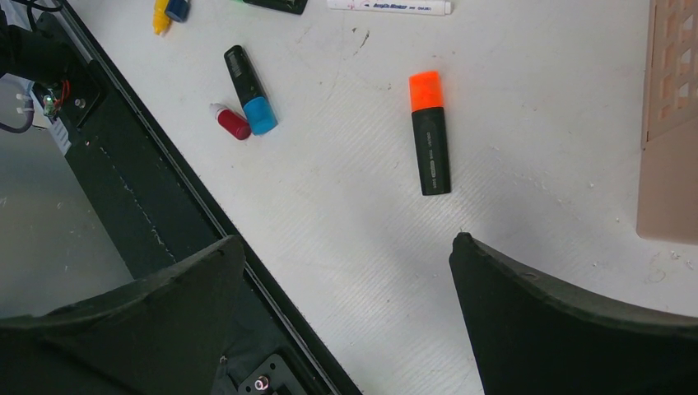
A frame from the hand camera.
If the black rail located at [165, 197] should be pushed toward the orange-capped highlighter located at [430, 131], do the fingers go on its right or left side in the camera image? left
Reading the picture downward from its upper edge, which comes last, the orange-capped highlighter located at [430, 131] or the black rail located at [165, 197]? the black rail
If the orange-capped highlighter located at [430, 131] is dragged toward the black rail located at [165, 197], which side of the orange-capped highlighter located at [430, 131] trails, right or left? right
